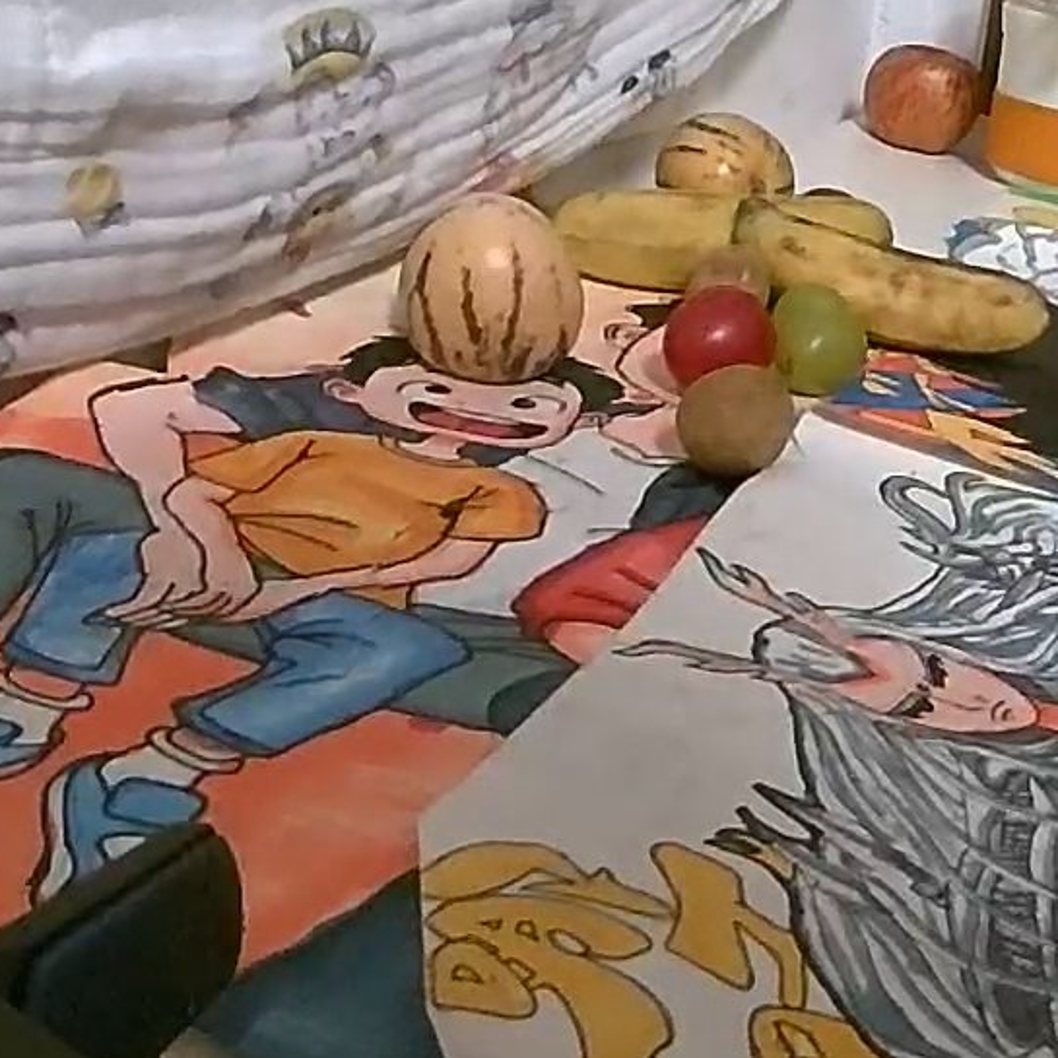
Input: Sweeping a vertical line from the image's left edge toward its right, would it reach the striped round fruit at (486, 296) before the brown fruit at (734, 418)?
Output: yes
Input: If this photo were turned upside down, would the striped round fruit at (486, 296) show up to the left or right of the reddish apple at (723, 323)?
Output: right
